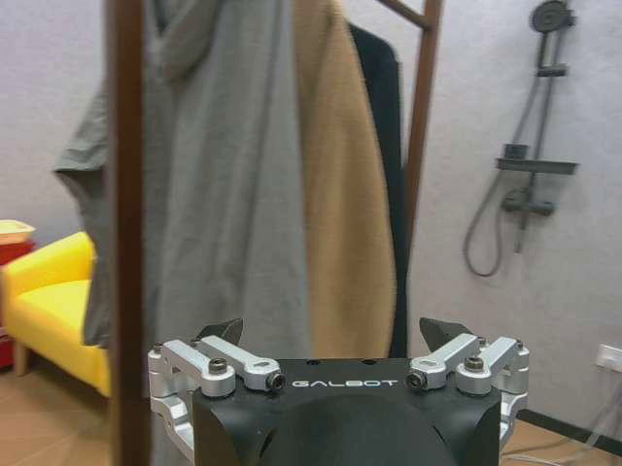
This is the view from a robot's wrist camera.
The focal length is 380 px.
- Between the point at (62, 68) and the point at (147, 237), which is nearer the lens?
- The point at (147, 237), I think.
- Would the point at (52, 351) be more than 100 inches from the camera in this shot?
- No.
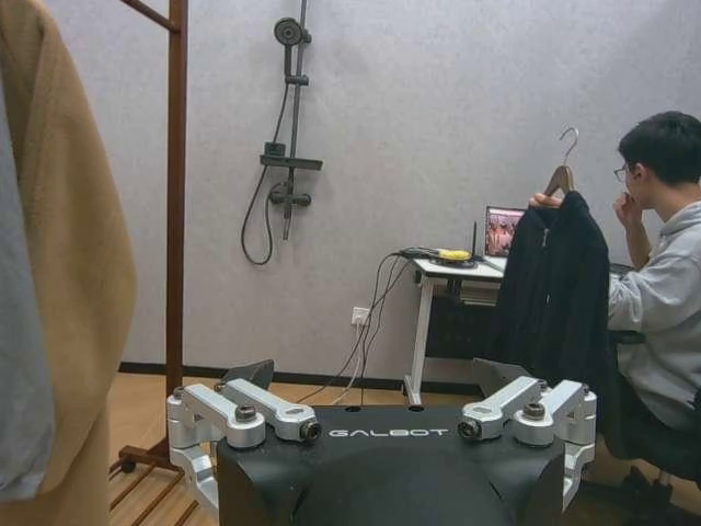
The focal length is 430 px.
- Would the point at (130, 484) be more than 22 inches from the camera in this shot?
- Yes.
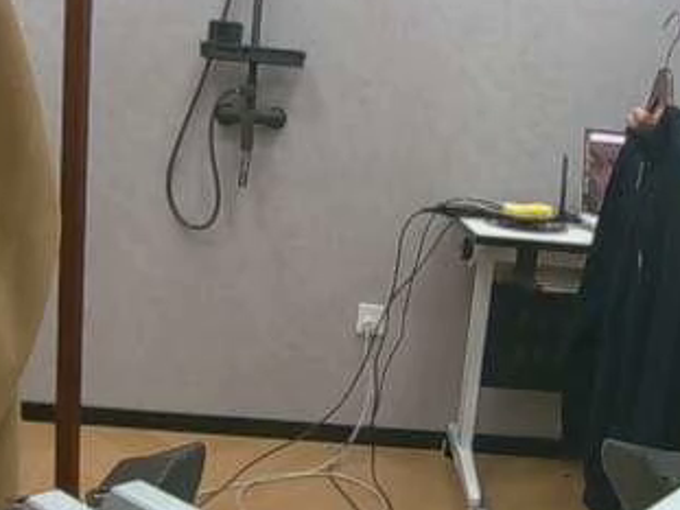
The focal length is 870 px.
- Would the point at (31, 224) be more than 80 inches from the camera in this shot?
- No.
